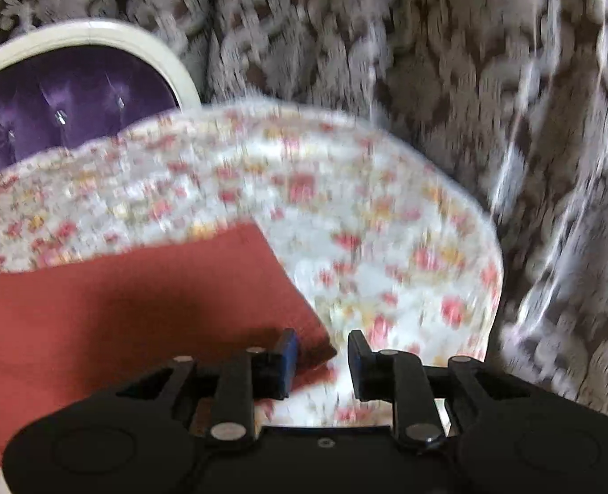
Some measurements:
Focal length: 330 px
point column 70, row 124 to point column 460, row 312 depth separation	0.15 m.
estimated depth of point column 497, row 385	0.07 m.
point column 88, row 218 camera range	0.25 m.
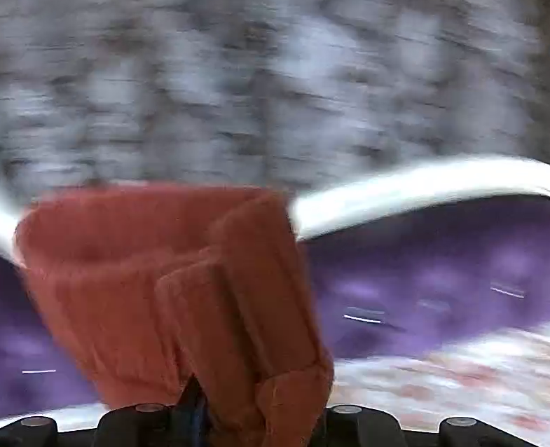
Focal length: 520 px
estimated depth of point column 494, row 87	0.59 m.
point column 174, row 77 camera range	0.56 m.
